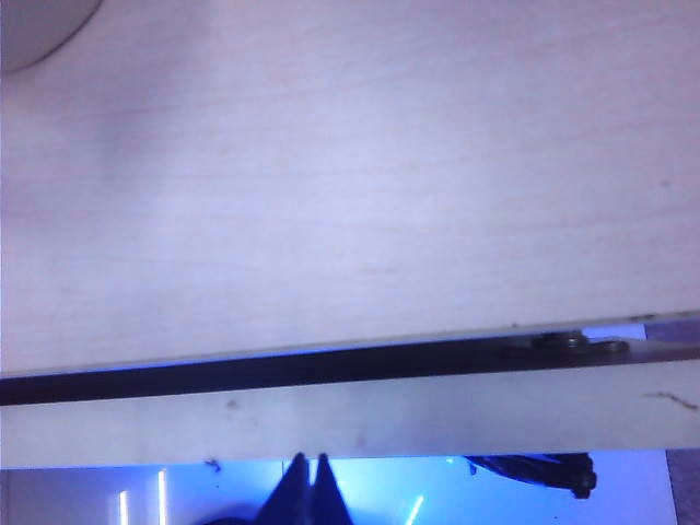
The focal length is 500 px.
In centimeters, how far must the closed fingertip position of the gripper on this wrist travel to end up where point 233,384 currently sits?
4.6

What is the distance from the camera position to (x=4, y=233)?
0.461 ft

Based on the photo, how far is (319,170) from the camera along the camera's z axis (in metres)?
0.118

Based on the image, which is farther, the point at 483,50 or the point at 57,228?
the point at 57,228

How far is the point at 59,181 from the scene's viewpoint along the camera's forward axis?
0.450 feet

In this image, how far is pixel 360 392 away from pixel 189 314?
0.152 ft

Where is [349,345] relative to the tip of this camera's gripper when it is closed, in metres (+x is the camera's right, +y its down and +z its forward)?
(0.007, -0.018, 0.018)

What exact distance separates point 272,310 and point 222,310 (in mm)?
13

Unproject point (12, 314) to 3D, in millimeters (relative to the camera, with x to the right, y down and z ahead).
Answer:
(-94, 15, 137)

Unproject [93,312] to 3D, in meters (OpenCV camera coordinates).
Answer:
(-0.069, 0.013, 0.131)

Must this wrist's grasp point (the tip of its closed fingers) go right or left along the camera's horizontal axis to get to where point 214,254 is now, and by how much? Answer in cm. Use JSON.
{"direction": "left", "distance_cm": 2.6}

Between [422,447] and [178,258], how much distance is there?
2.95 inches

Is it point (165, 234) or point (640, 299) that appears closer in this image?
point (640, 299)

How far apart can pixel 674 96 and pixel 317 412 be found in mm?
104

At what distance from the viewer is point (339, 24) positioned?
0.120m

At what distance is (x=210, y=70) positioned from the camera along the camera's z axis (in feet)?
0.420

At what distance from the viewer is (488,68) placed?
0.110m

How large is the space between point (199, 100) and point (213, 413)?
0.082 m

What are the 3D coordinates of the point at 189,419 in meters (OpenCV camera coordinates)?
(-0.045, 0.043, 0.134)

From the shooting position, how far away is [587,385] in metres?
0.107

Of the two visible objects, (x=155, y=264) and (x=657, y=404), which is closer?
(x=657, y=404)

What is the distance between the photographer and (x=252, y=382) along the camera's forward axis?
0.430 feet

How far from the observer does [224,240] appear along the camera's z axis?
0.123 m
